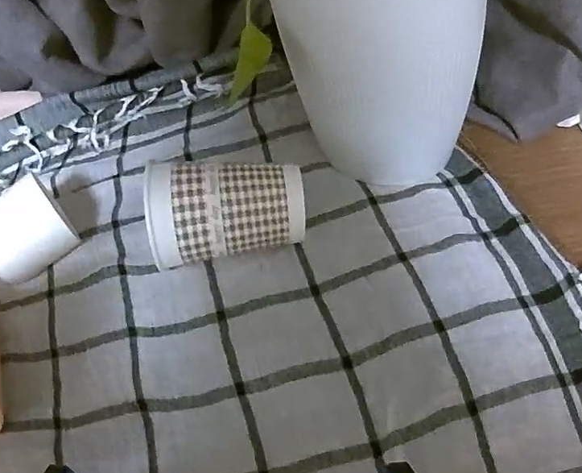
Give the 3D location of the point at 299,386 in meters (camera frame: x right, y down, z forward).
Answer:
(0.006, 0.080, 0.258)

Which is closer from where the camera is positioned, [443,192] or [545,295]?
[545,295]

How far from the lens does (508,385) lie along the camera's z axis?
0.792 ft

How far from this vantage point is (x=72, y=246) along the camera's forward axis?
13.30 inches

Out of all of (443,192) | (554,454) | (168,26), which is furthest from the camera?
(168,26)

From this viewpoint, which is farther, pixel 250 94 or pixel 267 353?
pixel 250 94

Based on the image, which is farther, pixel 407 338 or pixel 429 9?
pixel 407 338

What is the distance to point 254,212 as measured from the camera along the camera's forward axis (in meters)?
0.290

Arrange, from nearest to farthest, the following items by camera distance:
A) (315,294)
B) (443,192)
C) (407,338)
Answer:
(407,338) < (315,294) < (443,192)

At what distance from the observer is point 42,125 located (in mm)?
434

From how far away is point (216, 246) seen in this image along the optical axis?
0.295m

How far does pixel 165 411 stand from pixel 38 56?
0.339 meters

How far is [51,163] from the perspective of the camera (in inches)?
16.87

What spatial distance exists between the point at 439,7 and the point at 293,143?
7.18 inches

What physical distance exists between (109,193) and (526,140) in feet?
1.145

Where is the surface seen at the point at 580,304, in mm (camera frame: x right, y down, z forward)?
(176, 31, 261)

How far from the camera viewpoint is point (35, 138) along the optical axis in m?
0.423

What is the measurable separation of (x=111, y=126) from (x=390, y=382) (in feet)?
1.125

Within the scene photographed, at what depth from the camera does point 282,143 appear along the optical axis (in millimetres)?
400

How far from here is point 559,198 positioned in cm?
33.8

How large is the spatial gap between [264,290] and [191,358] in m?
0.061

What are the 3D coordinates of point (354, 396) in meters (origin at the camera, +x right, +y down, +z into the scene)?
(0.035, 0.083, 0.250)

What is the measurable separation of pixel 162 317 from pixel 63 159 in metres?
0.224
